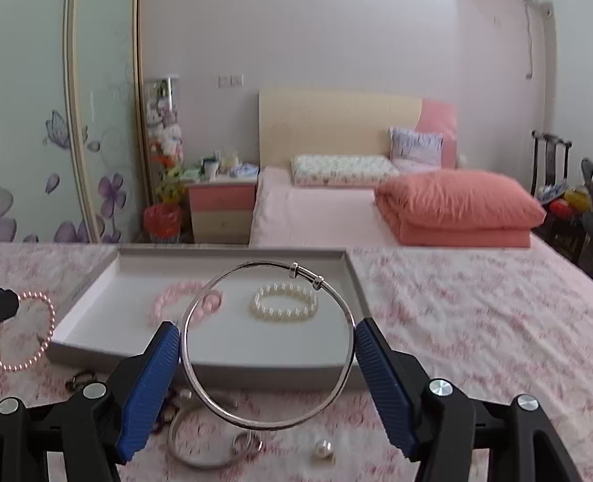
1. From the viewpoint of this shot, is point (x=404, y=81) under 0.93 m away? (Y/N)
N.
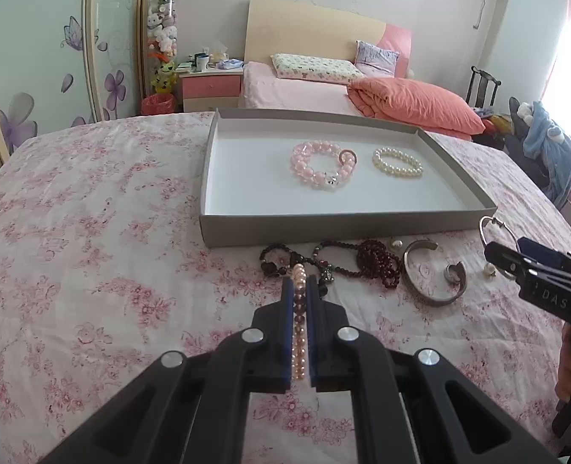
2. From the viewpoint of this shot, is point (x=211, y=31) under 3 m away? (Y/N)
Y.
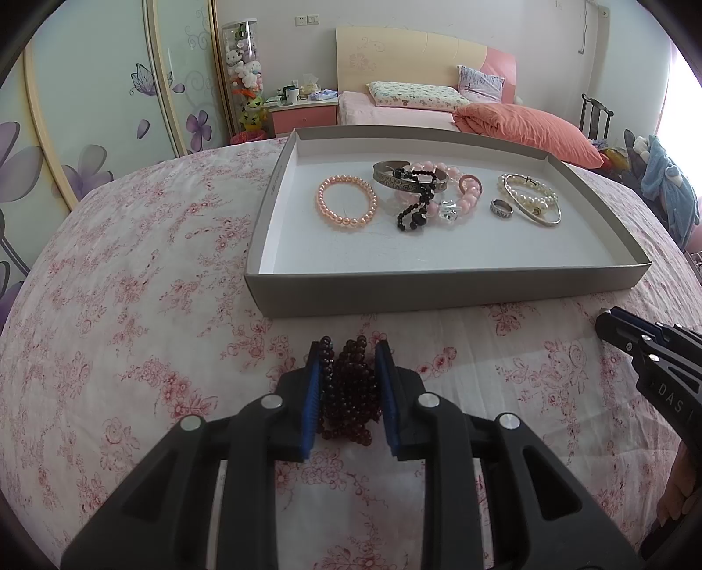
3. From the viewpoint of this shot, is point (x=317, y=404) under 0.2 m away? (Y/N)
Y.
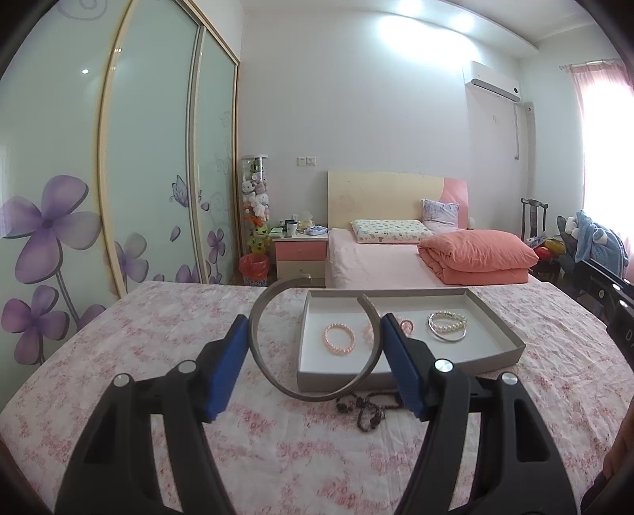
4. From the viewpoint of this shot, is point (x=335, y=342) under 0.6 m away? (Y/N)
Y.
